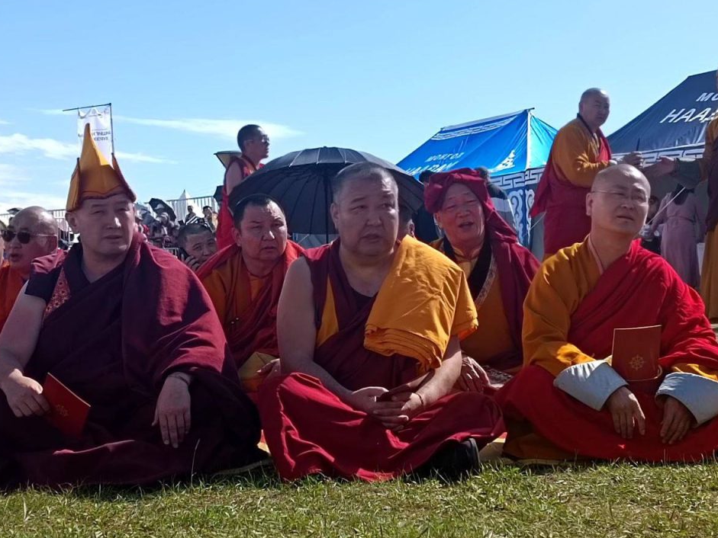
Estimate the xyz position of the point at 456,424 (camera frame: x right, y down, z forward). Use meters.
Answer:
(0.42, 0.67, 3.83)

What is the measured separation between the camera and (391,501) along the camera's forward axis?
10.7 ft

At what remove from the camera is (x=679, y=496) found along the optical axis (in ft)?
10.6

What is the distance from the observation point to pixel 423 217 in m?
10.1

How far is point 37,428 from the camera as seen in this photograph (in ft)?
12.7

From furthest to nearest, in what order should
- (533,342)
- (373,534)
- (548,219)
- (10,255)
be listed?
(548,219), (10,255), (533,342), (373,534)

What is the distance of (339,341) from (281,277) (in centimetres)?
113

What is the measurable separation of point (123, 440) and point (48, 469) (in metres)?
0.32

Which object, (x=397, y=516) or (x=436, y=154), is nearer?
(x=397, y=516)

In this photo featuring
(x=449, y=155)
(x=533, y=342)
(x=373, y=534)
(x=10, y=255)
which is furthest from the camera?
(x=449, y=155)

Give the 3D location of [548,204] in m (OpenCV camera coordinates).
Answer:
(1.76, -0.60, 8.33)

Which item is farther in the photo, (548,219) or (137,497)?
(548,219)

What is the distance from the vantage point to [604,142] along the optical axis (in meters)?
8.39

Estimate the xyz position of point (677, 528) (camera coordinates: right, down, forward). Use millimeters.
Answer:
(1009, 824, 2834)

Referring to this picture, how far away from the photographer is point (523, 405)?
4.01 metres

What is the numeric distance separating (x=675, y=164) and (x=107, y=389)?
5.94 meters

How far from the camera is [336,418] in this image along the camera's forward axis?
379 centimetres

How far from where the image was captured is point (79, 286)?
411 cm

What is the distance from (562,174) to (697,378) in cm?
450

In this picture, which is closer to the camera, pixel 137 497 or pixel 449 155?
pixel 137 497

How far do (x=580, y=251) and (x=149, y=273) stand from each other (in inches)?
81.7

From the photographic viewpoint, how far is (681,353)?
158 inches

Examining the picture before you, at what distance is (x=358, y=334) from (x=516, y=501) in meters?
1.20
